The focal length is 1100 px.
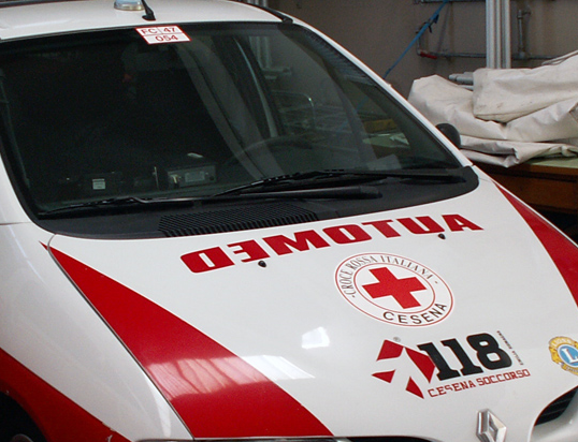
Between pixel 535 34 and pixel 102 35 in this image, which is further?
pixel 535 34

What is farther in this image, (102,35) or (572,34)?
(572,34)

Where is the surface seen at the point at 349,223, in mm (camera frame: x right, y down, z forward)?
(162, 8, 2952)

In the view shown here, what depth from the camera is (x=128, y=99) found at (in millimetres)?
3294

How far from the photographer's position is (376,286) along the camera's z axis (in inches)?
106

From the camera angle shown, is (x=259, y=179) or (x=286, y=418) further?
(x=259, y=179)

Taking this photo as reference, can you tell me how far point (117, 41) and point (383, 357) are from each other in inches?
58.8

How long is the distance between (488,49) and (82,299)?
144 inches

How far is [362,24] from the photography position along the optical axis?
22.7 feet

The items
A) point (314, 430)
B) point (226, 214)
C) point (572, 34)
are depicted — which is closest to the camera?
point (314, 430)

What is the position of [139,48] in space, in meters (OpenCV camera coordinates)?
(-0.47, -0.54, 3.43)

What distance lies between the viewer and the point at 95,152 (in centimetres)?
311

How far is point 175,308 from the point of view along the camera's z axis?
254 cm

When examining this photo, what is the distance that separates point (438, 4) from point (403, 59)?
45 centimetres

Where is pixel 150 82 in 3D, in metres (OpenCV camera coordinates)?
(-0.42, -0.42, 3.36)

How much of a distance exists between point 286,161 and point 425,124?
22.1 inches

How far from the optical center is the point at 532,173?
4.57 m

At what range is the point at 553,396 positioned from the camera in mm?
2511

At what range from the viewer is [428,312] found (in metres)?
2.62

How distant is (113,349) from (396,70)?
4558 mm

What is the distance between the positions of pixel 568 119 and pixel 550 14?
1248 mm

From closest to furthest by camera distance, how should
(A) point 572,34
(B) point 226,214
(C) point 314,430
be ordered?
(C) point 314,430 → (B) point 226,214 → (A) point 572,34

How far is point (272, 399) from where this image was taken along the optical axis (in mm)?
2345
